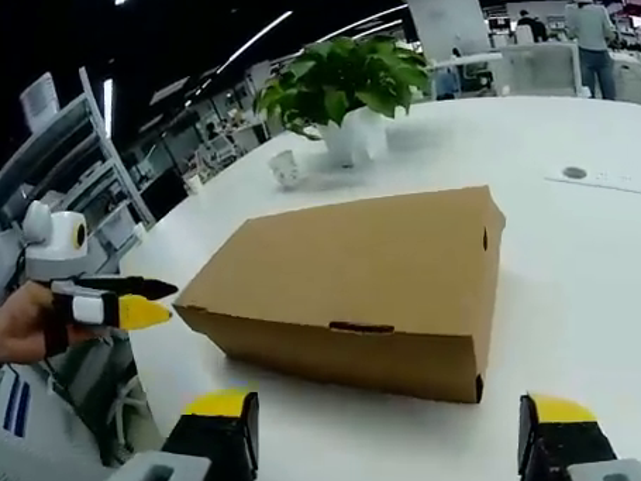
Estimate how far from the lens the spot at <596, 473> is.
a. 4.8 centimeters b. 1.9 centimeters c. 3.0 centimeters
c
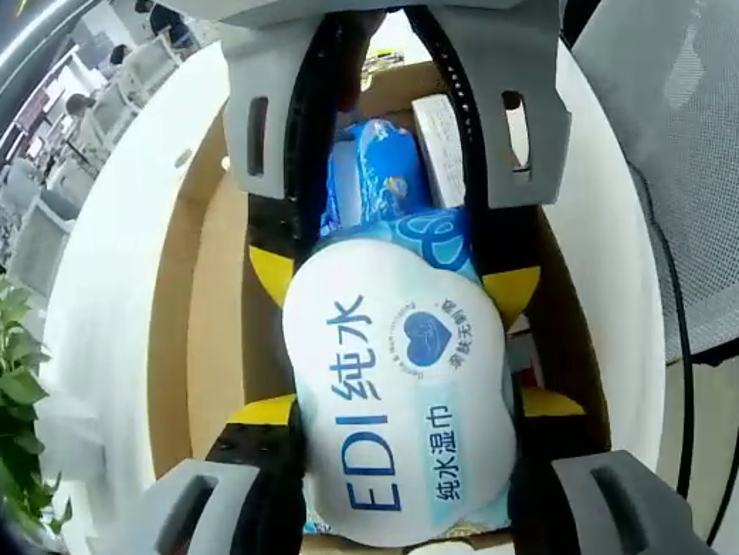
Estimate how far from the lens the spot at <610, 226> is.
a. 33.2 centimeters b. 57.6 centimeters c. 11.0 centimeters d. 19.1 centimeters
d
